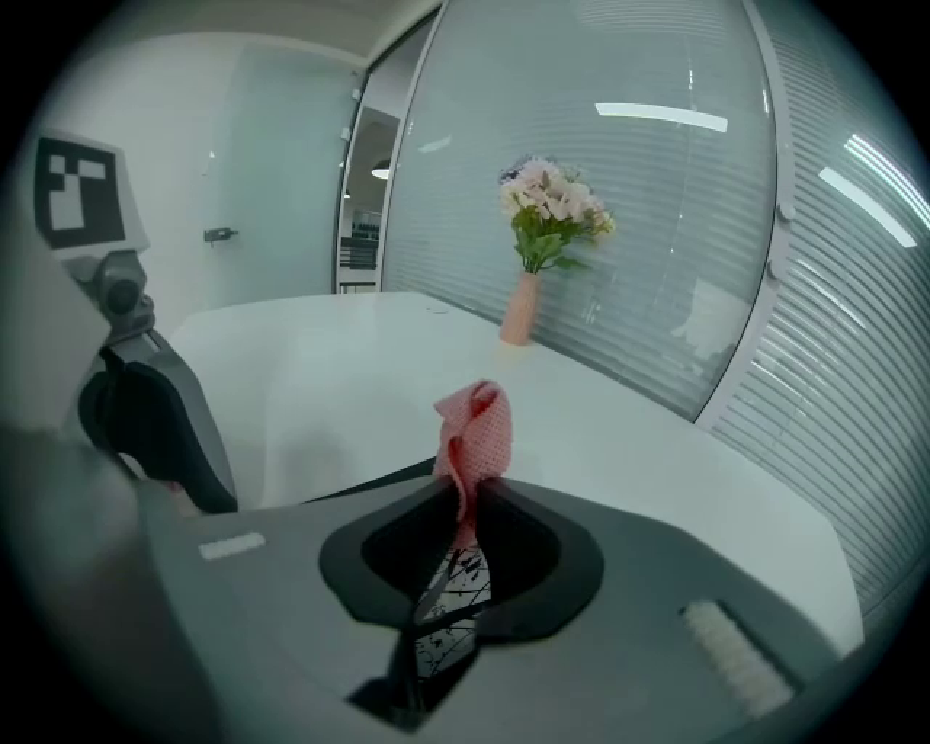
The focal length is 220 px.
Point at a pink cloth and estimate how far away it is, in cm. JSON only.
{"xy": [475, 435], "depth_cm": 10.4}
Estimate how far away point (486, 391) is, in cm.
11.3
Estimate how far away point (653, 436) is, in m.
0.219
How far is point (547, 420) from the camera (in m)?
0.217
